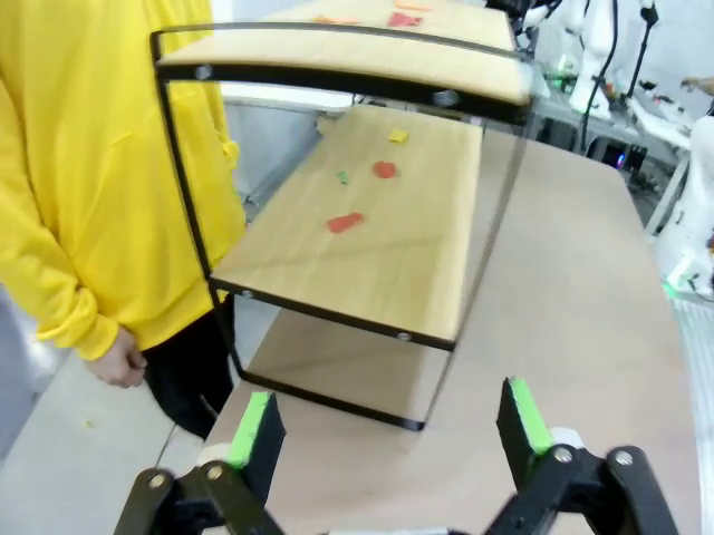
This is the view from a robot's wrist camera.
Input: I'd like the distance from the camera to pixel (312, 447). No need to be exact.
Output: 38 cm from the camera.
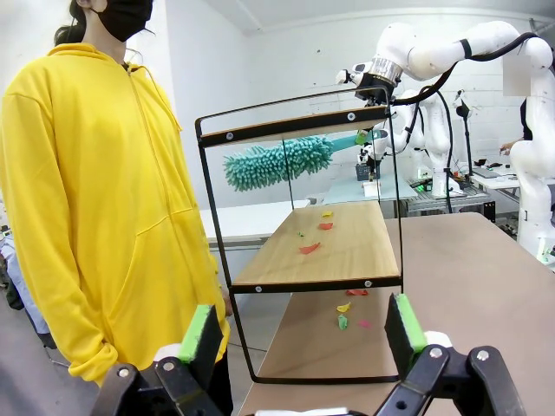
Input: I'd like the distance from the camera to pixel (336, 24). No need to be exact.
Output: 302 cm from the camera.
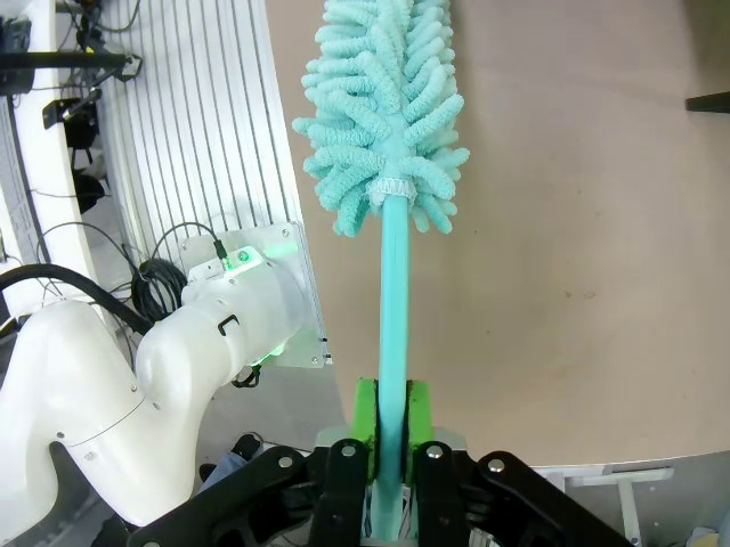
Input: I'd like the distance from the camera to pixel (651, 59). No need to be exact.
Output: 24 cm from the camera.
